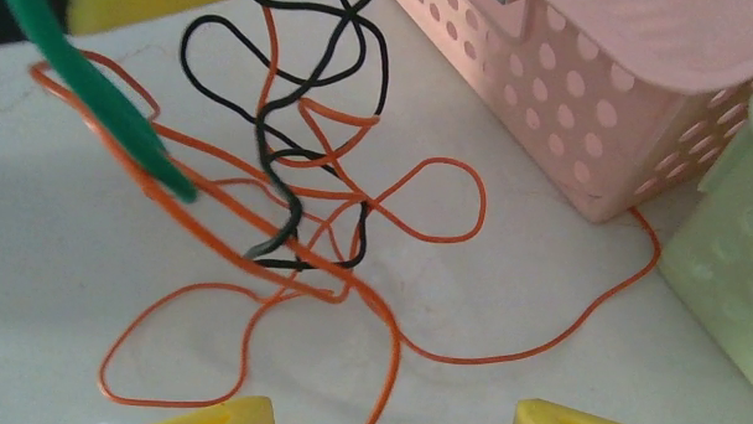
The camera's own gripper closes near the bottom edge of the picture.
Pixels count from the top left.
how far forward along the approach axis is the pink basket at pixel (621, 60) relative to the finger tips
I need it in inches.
2.3 inches or so.

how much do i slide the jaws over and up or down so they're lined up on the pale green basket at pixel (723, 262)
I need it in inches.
Move 3.8 inches right and 0.2 inches up to align with the pale green basket at pixel (723, 262).

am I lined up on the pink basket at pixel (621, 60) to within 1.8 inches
nope

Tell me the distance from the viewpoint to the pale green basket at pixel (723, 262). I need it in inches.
It's about 5.6 inches away.

